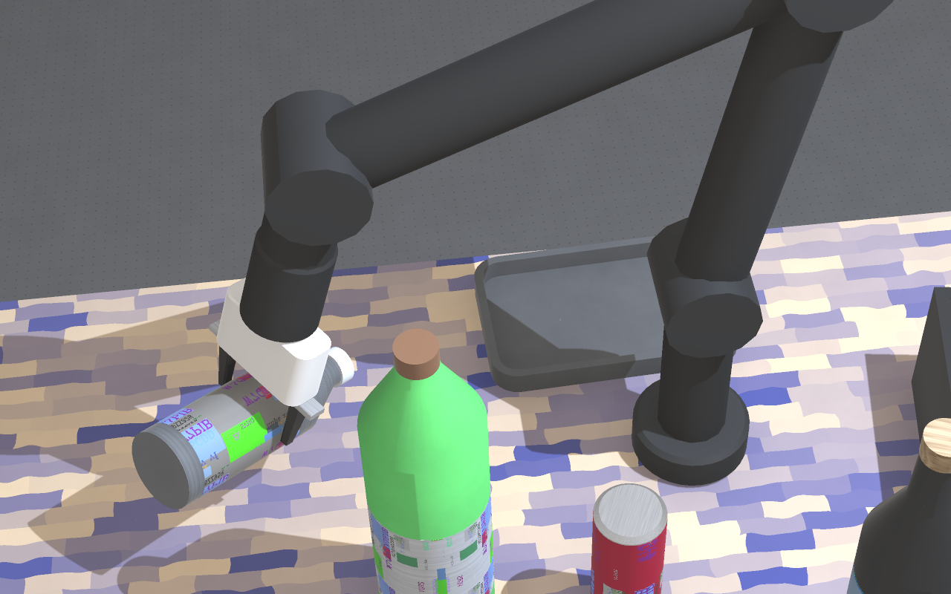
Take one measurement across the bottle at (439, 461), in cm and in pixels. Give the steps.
Real span ≈ 8.5 cm
Edges: (362, 465), (488, 459)
Span in the image = √((488 - 362)² + (465 - 459)²) = 126 px
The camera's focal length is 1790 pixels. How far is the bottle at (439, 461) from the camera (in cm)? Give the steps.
Depth = focal length × real span / span in the image = 1790 × 8.5 / 126 = 120.8 cm
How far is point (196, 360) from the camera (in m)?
1.55
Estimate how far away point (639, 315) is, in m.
1.57
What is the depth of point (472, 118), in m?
1.16
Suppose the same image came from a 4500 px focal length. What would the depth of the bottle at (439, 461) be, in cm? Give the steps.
Depth = focal length × real span / span in the image = 4500 × 8.5 / 126 = 303.6 cm
